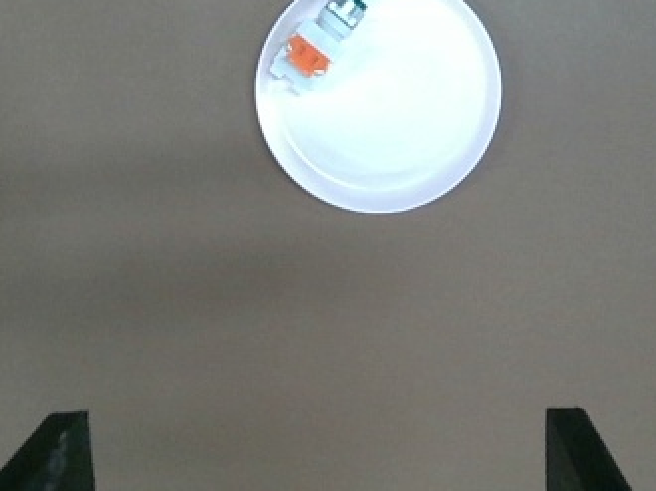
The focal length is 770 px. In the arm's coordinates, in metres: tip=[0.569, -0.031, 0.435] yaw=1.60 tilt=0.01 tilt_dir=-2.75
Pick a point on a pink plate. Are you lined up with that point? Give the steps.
Pink plate: at (424, 144)
Where the gripper would land: (353, 163)
Error right in the image ≈ 0.054 m
Error up in the image ≈ 0.014 m
Image right, in the arm's axes = (cos(yaw), sin(yaw)) = (cos(1.60), sin(1.60)) = (-0.029, 1.000)
Image up, in the arm's axes = (-sin(yaw), cos(yaw)) = (-1.000, -0.029)
Move = error right * image right + error up * image up = 0.054 * (-0.029, 1.000) + 0.014 * (-1.000, -0.029) = (-0.016, 0.054) m
Goal = tip + move = (0.569, -0.031) + (-0.016, 0.054) = (0.553, 0.023) m
Distance to move = sqrt((-0.016)^2 + 0.054^2) = 0.056 m
Lined up (within 0.02 m)? 0.056 >= 0.02, so no
